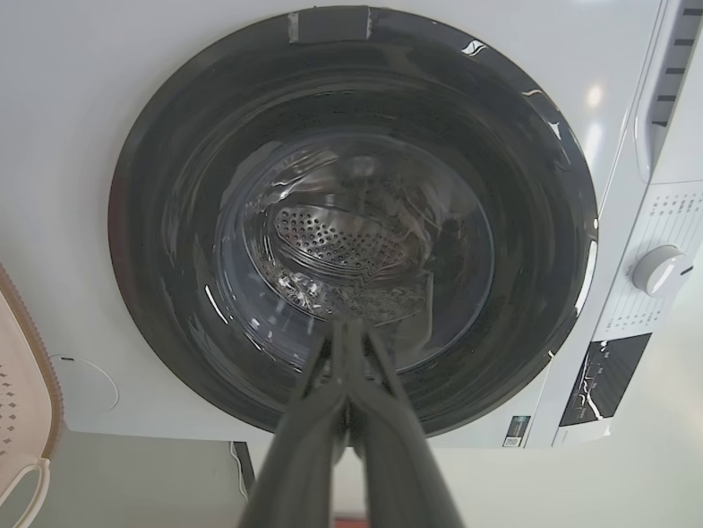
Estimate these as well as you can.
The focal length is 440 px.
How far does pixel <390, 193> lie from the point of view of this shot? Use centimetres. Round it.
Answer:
It's roughly 51 centimetres from the lens.
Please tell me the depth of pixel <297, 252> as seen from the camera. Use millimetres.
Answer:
About 569 millimetres from the camera.
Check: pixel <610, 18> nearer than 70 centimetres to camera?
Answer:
Yes.
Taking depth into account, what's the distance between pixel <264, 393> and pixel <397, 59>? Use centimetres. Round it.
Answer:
Roughly 43 centimetres in a straight line.
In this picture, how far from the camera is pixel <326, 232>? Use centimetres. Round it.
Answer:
Looks like 56 centimetres.
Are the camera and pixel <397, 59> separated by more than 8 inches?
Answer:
Yes.
